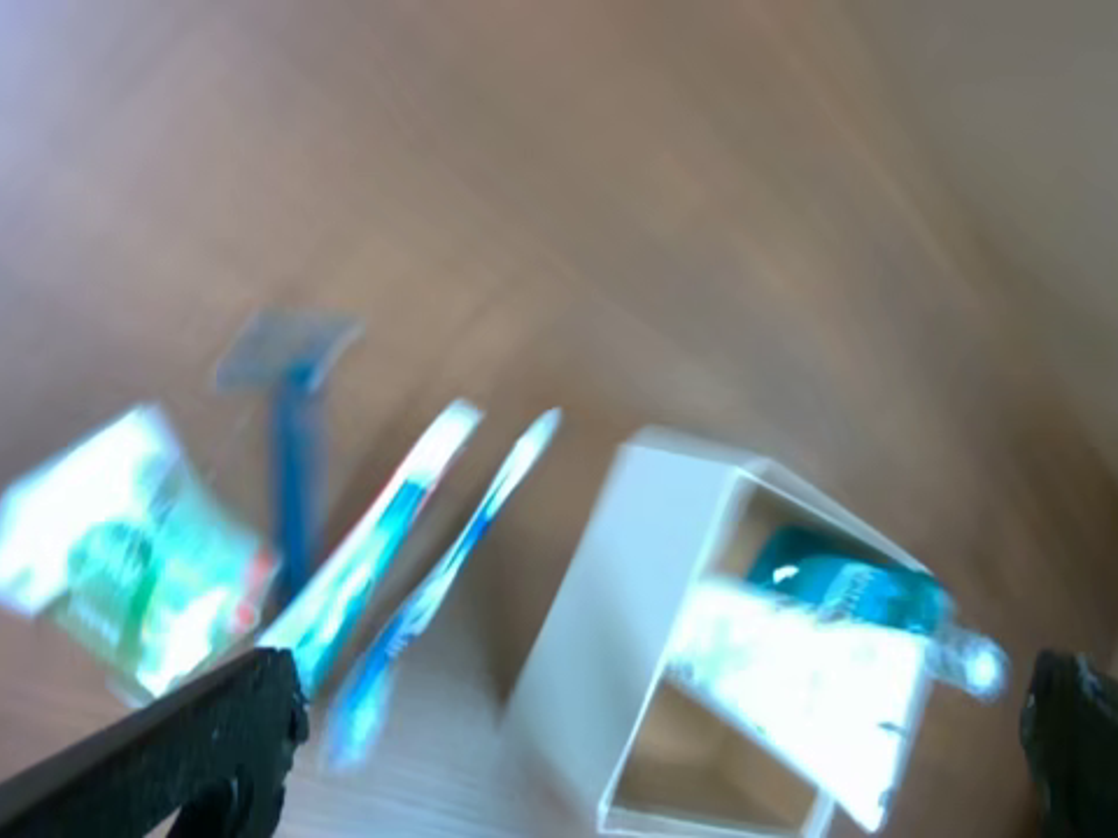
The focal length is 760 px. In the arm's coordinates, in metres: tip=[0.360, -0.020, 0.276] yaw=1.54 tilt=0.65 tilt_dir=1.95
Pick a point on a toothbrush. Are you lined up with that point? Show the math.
Toothbrush: at (362, 706)
Going straight down, the gripper lands at: (278, 375)
Error right in the picture: about 0.023 m
Error up in the picture: about -0.170 m
Picture right, in the arm's axes = (cos(yaw), sin(yaw)) = (cos(1.54), sin(1.54)) = (0.031, 1.000)
Picture up, in the arm's axes = (-sin(yaw), cos(yaw)) = (-1.000, 0.031)
Move = error right * picture right + error up * picture up = 0.023 * (0.031, 1.000) + (-0.170) * (-1.000, 0.031) = (0.171, 0.018) m
New position = tip + move = (0.360, -0.020) + (0.171, 0.018) = (0.531, -0.002) m
Length of the move = sqrt(0.171^2 + 0.018^2) = 0.172 m
Lined up (within 0.02 m)? 0.172 >= 0.02, so no
